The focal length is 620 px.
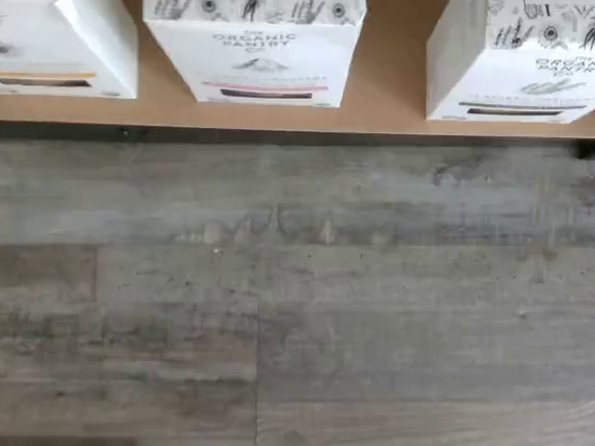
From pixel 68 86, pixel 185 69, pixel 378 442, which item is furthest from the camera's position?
pixel 378 442

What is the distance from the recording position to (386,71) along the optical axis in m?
0.531

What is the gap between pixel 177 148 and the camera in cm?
60.0

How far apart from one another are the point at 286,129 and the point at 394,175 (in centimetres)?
12.5

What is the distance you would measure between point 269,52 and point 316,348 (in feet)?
0.965

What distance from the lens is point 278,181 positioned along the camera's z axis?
597 mm

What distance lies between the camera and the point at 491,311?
22.99 inches

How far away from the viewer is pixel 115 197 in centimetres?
59.5

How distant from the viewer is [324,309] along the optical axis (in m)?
0.584

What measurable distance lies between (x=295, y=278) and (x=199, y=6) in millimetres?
296

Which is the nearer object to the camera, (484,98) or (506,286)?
(484,98)

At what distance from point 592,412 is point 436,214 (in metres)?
0.233

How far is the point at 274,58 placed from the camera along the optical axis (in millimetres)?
402

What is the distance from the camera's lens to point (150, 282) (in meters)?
0.587

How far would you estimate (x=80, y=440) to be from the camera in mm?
576

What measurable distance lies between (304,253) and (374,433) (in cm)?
17.8

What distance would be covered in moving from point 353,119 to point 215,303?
0.211 meters

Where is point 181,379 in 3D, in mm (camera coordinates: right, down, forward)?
(-106, 144, 579)

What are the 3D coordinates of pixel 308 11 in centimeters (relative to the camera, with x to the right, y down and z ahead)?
(0.6, -11.6, 34.8)

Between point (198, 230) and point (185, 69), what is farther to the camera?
point (198, 230)

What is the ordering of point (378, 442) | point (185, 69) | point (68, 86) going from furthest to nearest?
1. point (378, 442)
2. point (68, 86)
3. point (185, 69)

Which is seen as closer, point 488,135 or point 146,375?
point 488,135

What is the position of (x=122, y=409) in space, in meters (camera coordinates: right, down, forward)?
(-0.159, 0.169, 0.577)
